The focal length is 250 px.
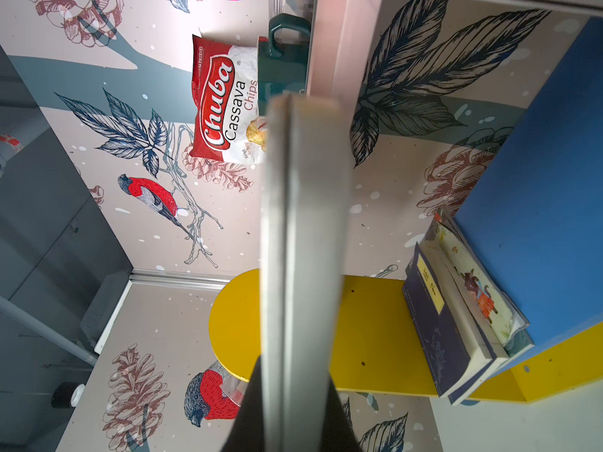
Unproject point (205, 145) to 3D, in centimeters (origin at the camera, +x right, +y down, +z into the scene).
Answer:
(-16.7, -13.0, 43.0)

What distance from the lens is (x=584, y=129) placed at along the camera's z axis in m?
0.256

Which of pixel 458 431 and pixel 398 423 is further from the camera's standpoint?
pixel 398 423

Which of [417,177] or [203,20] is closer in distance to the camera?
[203,20]

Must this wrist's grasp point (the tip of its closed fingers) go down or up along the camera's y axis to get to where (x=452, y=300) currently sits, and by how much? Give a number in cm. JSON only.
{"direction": "down", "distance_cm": 4.7}

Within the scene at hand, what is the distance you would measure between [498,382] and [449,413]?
24.0 centimetres

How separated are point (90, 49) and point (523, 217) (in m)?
0.692

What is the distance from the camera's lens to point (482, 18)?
1.360 feet

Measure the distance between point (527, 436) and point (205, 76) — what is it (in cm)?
75.4

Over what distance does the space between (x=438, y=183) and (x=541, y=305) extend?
1.257 feet

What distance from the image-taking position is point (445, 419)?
2.057 ft

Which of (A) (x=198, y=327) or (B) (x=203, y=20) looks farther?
(A) (x=198, y=327)

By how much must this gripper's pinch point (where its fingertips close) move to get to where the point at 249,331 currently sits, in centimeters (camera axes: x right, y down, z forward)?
(-8.7, 12.0, 34.3)

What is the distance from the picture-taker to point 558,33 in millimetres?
417

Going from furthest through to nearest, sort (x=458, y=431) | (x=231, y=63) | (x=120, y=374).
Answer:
(x=120, y=374), (x=458, y=431), (x=231, y=63)

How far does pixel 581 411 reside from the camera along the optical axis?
0.366m

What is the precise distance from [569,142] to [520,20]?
0.278 metres

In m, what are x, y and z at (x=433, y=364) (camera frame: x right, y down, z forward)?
(0.206, 0.202, 0.412)

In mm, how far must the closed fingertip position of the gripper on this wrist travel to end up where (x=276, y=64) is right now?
293

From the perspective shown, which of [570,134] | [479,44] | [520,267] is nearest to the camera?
[570,134]

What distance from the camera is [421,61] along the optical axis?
0.456 metres

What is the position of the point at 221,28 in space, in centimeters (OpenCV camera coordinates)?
(-13.3, -30.3, 40.7)

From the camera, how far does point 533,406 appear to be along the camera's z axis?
0.429m

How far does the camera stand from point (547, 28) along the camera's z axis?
41.5 centimetres

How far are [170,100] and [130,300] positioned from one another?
0.651 meters

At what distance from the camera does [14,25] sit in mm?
388

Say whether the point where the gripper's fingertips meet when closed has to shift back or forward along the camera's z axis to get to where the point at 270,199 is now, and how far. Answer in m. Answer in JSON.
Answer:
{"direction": "back", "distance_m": 0.048}
